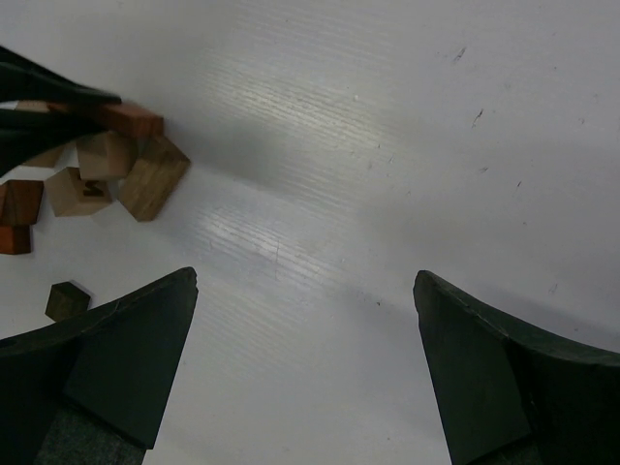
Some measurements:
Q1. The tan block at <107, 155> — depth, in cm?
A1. Roughly 26.6 centimeters

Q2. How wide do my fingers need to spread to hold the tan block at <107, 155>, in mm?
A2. Roughly 41 millimeters

